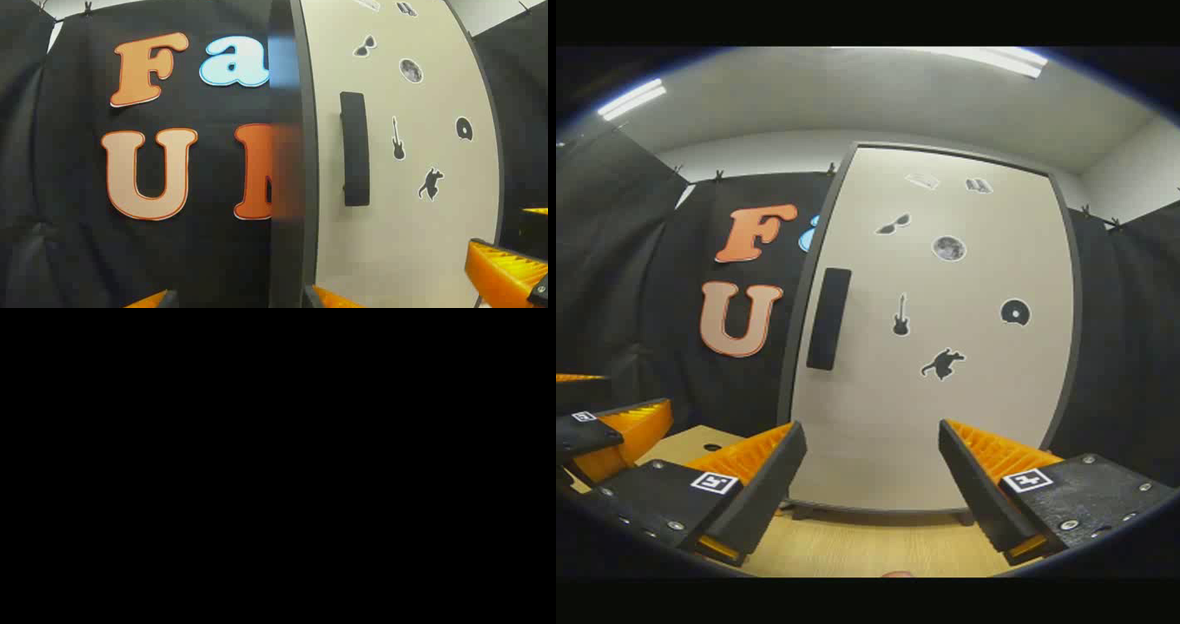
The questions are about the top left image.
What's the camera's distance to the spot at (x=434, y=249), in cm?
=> 31.9
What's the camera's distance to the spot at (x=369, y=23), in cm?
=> 35.7
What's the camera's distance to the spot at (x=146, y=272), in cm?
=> 67.2
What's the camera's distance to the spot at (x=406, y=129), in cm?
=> 33.3
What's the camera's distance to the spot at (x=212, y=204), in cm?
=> 71.9
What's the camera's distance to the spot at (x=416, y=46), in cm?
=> 36.0
